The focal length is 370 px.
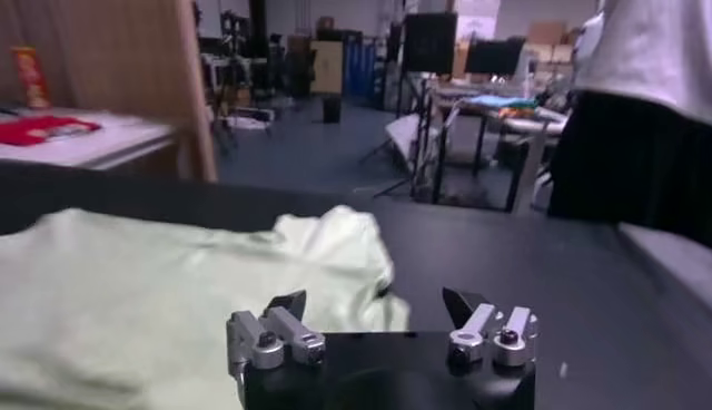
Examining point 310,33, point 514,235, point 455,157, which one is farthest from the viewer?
point 310,33

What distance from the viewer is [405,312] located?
38.8 centimetres

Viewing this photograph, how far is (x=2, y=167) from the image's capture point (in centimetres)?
75.7

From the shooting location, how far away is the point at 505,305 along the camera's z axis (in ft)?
1.388

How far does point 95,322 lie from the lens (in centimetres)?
35.4

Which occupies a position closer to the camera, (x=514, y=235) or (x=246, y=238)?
(x=246, y=238)

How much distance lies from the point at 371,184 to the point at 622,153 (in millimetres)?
2354

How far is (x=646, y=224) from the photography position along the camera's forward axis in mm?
744

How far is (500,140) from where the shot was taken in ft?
12.358

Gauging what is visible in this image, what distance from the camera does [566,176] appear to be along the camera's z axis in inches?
32.52

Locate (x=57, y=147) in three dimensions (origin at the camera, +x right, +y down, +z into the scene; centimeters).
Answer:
(-75.4, -16.0, 90.8)

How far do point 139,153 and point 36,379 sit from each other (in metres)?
0.936

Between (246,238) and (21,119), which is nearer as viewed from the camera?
(246,238)

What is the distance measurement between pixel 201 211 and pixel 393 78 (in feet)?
19.776

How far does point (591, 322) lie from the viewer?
40.2 centimetres

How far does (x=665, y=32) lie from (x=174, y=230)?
0.873 m

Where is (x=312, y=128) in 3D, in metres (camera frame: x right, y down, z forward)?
(-0.609, -1.086, 4.822)

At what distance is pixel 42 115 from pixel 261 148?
2.685 metres

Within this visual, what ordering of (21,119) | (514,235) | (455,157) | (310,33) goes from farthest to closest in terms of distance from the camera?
1. (310,33)
2. (455,157)
3. (21,119)
4. (514,235)

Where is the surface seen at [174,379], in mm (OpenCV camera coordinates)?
(-154, 140, 304)

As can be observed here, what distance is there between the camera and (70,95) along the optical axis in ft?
4.811

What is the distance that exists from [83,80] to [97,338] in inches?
60.75

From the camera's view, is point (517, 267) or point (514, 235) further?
point (514, 235)
